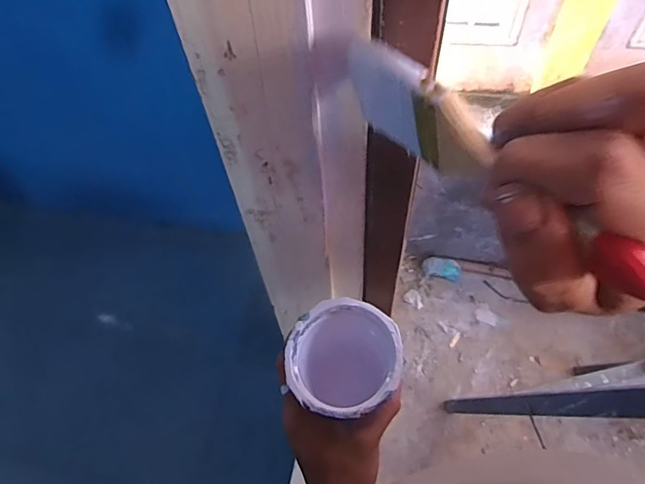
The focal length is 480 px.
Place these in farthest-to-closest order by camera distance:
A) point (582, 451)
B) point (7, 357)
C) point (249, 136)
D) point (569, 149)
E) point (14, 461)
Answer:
1. point (7, 357)
2. point (14, 461)
3. point (582, 451)
4. point (249, 136)
5. point (569, 149)

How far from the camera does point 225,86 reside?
27.8cm

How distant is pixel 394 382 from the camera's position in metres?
0.365

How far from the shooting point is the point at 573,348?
1.559 m

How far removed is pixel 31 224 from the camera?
6.737 feet

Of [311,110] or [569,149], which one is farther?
[311,110]

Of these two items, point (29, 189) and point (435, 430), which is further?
point (29, 189)

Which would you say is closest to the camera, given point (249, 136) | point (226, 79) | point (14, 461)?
point (226, 79)

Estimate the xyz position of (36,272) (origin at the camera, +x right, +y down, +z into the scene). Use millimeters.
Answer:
(-1210, 128, 2035)

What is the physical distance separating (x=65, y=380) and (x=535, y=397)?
1.794 meters

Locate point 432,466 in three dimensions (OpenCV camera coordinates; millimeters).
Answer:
(321, 654, 1407)

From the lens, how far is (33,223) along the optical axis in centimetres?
205.7

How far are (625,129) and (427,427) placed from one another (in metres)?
1.452

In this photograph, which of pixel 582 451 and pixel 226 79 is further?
pixel 582 451

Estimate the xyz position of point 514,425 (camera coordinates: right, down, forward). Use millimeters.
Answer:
(577, 552, 1457)

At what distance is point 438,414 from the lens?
1459 mm

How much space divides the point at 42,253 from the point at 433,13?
2212 mm

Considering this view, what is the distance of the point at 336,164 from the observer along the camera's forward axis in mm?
329

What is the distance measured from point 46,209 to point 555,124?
7.383 ft

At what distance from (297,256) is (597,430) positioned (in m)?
1.430

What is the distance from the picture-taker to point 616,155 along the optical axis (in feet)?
0.449

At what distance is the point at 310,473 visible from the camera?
1.244 ft

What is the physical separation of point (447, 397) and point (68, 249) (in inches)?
65.02
